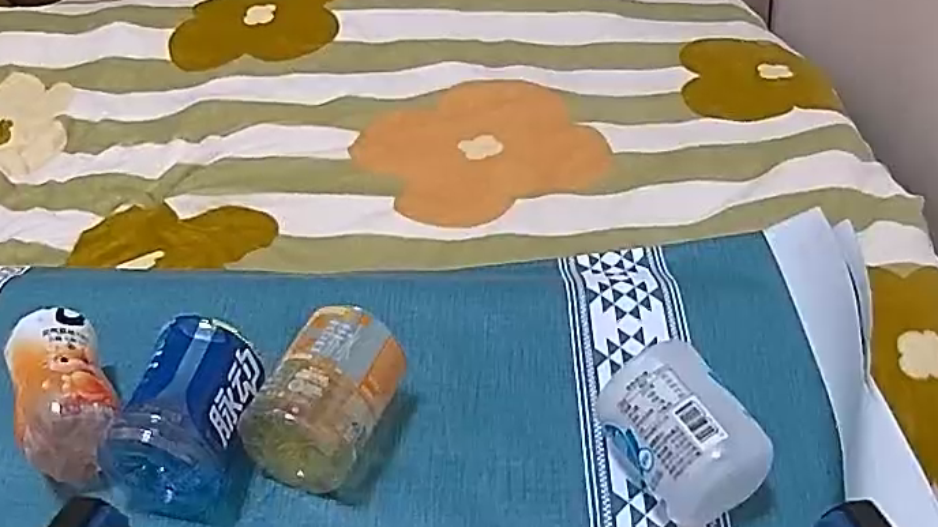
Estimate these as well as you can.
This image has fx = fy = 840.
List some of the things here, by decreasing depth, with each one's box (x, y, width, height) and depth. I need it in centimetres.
- clear plastic bottle: [4, 308, 116, 181]; 38.8 cm
- clear plastic bottle: [241, 305, 165, 189]; 38.4 cm
- blue labeled plastic bottle: [100, 316, 164, 204]; 36.5 cm

